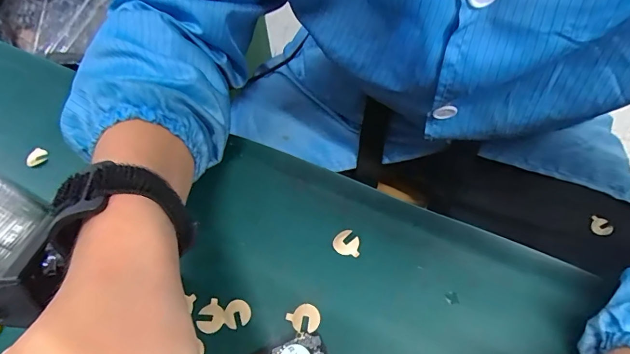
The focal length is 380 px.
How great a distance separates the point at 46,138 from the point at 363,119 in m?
0.322

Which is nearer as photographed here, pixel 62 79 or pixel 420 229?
pixel 420 229

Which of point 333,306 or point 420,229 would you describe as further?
point 420,229

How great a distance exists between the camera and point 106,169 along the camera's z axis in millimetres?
182

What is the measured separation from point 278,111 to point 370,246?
280mm

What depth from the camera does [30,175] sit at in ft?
1.035

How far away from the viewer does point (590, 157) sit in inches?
16.40

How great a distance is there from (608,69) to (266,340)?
0.911 feet

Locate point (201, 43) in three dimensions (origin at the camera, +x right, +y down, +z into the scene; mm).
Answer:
(-92, -109, 308)

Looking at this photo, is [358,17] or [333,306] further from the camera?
[358,17]

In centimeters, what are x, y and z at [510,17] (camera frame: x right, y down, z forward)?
(11.6, -9.4, 22.5)

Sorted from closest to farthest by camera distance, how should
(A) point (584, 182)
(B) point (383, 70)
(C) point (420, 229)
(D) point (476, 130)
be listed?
(C) point (420, 229)
(B) point (383, 70)
(D) point (476, 130)
(A) point (584, 182)

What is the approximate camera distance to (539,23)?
8.47 inches

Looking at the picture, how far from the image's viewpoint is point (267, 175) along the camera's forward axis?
0.299m

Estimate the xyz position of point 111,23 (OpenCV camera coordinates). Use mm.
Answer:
(-147, -111, 276)

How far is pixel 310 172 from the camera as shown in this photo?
0.999 ft

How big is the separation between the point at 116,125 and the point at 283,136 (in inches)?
11.08

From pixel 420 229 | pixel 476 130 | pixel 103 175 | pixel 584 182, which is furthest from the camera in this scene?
pixel 584 182

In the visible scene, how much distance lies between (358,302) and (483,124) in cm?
19.2

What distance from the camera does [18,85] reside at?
398 millimetres

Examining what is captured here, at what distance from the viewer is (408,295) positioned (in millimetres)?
244

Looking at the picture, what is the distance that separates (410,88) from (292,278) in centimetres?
16.9

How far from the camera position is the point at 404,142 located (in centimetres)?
46.1
